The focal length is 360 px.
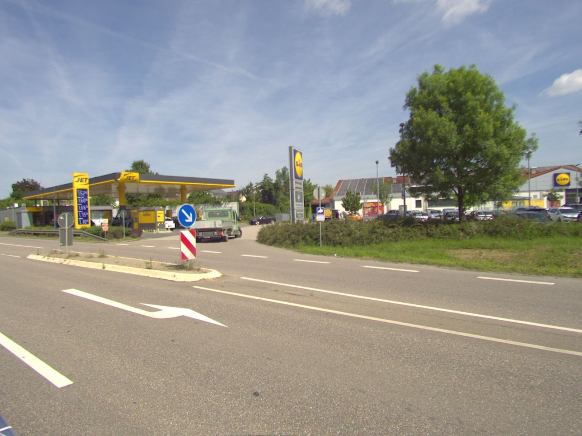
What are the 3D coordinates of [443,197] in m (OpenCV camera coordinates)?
(7.65, -0.98, 18.97)

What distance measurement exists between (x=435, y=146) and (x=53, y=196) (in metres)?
48.1

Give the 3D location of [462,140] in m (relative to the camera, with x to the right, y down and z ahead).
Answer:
(7.20, -3.18, 15.94)

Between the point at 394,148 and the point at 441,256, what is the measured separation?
775 centimetres

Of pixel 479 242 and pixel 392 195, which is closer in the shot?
pixel 479 242

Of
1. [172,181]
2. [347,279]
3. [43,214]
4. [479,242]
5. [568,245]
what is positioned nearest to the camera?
[347,279]

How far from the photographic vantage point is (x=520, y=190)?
17.7 m

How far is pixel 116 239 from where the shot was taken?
26204mm

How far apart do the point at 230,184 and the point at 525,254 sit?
37.8 meters

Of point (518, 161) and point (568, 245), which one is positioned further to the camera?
point (518, 161)

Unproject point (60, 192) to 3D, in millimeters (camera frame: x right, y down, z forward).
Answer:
(-28028, -3049, 42034)

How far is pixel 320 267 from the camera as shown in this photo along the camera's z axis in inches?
446

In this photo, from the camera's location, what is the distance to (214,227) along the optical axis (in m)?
21.5

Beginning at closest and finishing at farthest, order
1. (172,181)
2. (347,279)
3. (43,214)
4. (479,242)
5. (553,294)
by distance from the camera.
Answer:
(553,294) < (347,279) < (479,242) < (172,181) < (43,214)

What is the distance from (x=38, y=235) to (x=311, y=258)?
33.6 m

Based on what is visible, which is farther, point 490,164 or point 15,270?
point 490,164

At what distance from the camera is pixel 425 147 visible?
53.0 ft

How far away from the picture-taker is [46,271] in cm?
1085

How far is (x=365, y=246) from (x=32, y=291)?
1277cm

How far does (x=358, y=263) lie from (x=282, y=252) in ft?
17.5

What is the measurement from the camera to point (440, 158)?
648 inches

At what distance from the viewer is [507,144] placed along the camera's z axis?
51.7 ft

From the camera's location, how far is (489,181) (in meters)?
16.8
